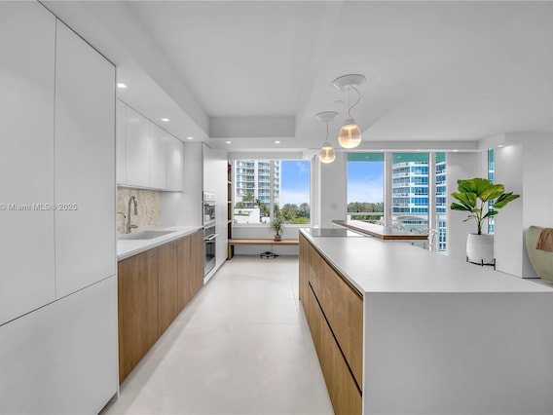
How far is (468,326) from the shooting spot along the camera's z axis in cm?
107

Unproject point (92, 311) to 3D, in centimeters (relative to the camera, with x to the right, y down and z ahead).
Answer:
(-106, 60, 156)

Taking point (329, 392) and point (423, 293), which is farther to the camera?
point (329, 392)

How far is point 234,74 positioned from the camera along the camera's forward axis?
2.92m

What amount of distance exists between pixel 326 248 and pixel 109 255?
148cm

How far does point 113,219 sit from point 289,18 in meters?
1.86

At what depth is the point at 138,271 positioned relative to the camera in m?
2.11

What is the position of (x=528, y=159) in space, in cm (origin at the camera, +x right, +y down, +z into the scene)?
(429, -82, 499)

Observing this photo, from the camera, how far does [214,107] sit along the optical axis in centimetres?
392

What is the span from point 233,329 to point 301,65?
2659 mm

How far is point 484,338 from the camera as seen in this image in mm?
1066

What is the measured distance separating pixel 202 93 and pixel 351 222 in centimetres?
301

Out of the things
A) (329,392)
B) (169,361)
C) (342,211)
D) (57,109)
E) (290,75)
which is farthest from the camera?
(342,211)

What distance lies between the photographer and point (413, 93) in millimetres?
2938

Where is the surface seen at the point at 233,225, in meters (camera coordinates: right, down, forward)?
(-1.05, 0.43, 6.64)

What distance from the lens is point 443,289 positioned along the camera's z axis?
1.11 meters

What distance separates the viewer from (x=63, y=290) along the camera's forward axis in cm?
135

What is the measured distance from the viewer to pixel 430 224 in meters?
6.27

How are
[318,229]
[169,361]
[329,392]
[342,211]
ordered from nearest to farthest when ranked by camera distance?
[329,392] < [169,361] < [318,229] < [342,211]

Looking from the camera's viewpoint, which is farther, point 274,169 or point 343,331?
point 274,169

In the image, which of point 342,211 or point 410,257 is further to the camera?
point 342,211

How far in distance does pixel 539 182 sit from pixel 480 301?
5.49 meters

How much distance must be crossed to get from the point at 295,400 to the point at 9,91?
220cm
